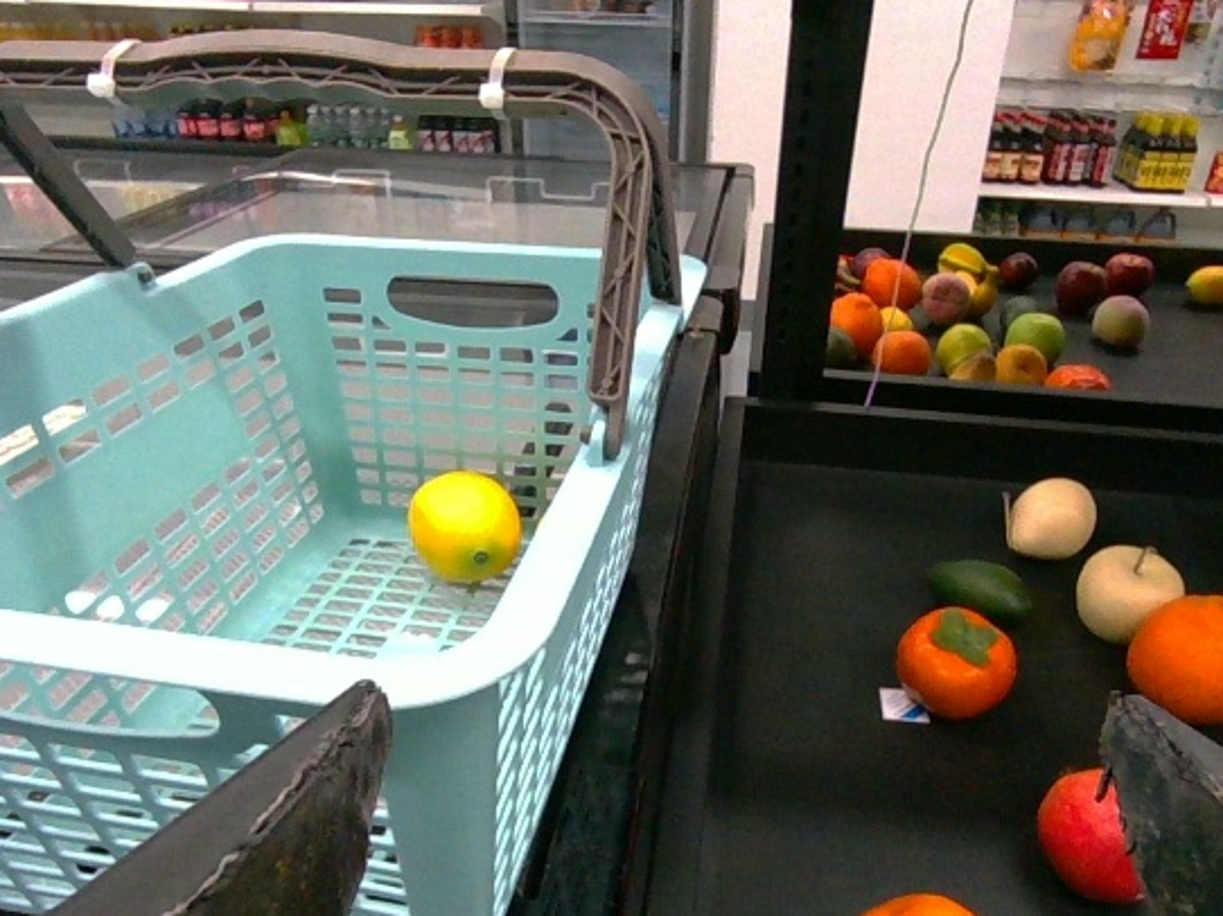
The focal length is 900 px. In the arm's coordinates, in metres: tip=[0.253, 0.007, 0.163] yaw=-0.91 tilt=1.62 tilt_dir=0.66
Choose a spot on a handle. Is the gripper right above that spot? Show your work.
Handle: at (287, 66)
Going straight down, the gripper lands: below the picture
Error right in the picture ~ -0.139 m
Error up in the picture ~ 0.261 m
Picture right, in the arm's axes = (cos(yaw), sin(yaw)) = (cos(-0.91), sin(-0.91)) = (0.614, -0.790)
Picture up, in the arm's axes = (-sin(yaw), cos(yaw)) = (0.790, 0.614)
Move = error right * picture right + error up * picture up = -0.139 * (0.614, -0.790) + 0.261 * (0.790, 0.614) = (0.121, 0.270) m
Target = tip + move = (0.253, 0.007) + (0.121, 0.270) = (0.374, 0.277) m
Length of the move = sqrt(0.121**2 + 0.270**2) = 0.296 m
Lined up (within 0.02 m)? 0.296 >= 0.02, so no
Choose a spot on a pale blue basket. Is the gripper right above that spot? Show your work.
Pale blue basket: at (186, 452)
Going straight down, the gripper lands: below the picture
Error right in the picture ~ -0.252 m
Error up in the picture ~ 0.349 m
Picture right, in the arm's axes = (cos(yaw), sin(yaw)) = (cos(-0.91), sin(-0.91)) = (0.614, -0.790)
Picture up, in the arm's axes = (-sin(yaw), cos(yaw)) = (0.790, 0.614)
Move = error right * picture right + error up * picture up = -0.252 * (0.614, -0.790) + 0.349 * (0.790, 0.614) = (0.121, 0.413) m
Target = tip + move = (0.253, 0.007) + (0.121, 0.413) = (0.374, 0.420) m
Length of the move = sqrt(0.121**2 + 0.413**2) = 0.430 m
Lined up (within 0.02 m)? 0.430 >= 0.02, so no
